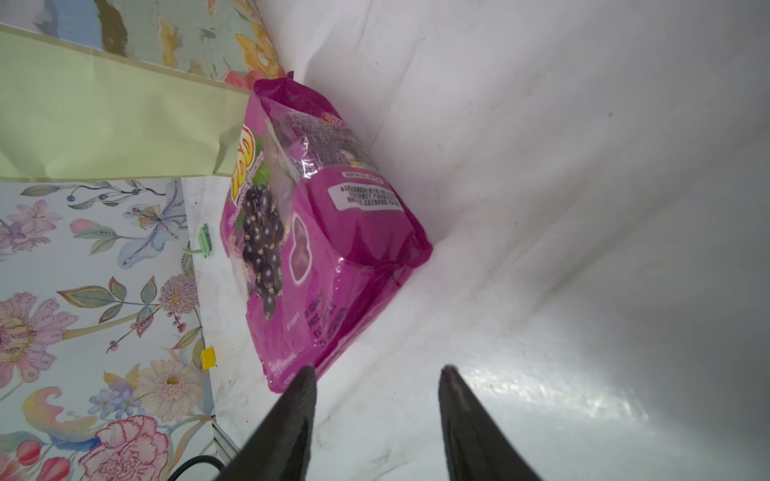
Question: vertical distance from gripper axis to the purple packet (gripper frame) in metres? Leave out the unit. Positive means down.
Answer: -0.031

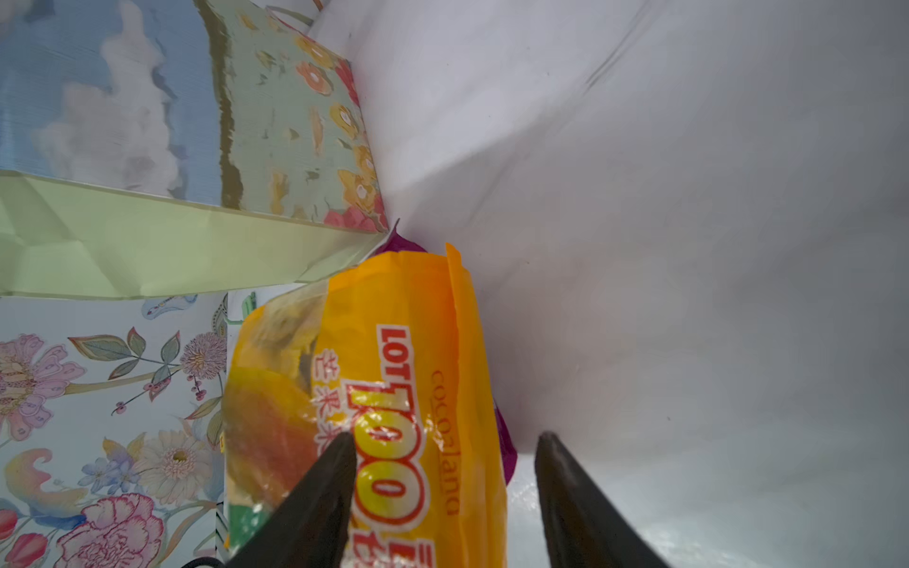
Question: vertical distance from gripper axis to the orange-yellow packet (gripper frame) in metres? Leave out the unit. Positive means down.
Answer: -0.011

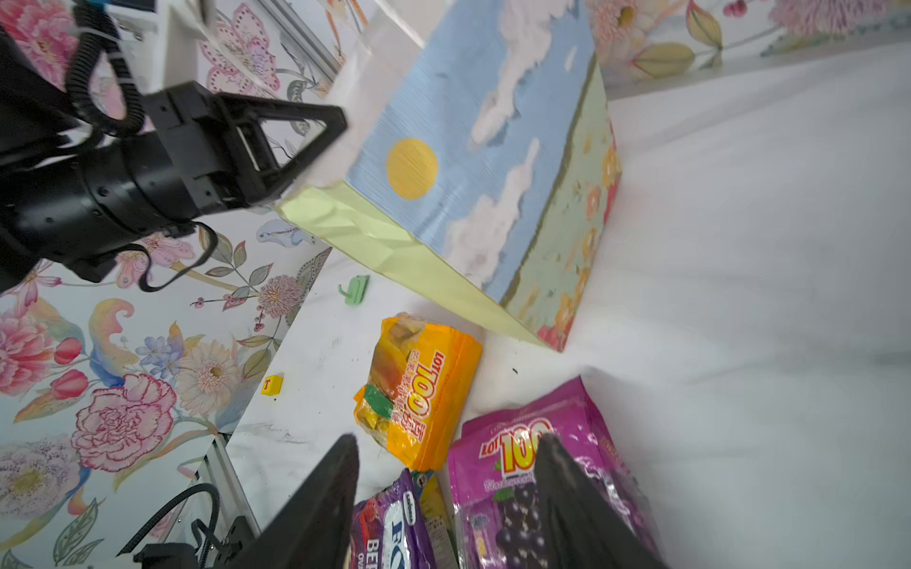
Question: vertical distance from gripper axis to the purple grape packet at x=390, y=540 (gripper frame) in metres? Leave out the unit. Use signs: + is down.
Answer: 0.241

